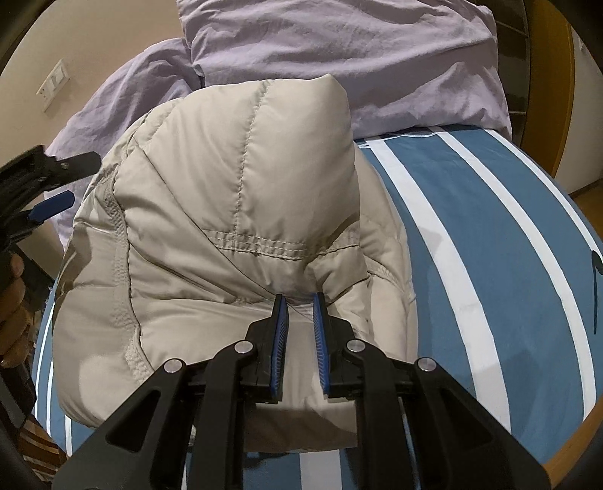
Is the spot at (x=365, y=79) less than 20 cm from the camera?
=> nope
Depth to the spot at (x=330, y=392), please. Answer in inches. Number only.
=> 2.4
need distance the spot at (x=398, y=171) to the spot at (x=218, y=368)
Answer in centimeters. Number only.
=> 29.4
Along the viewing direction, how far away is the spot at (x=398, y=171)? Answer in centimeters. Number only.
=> 27.3
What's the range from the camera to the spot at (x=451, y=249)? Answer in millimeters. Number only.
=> 184
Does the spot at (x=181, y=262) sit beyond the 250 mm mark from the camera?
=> nope
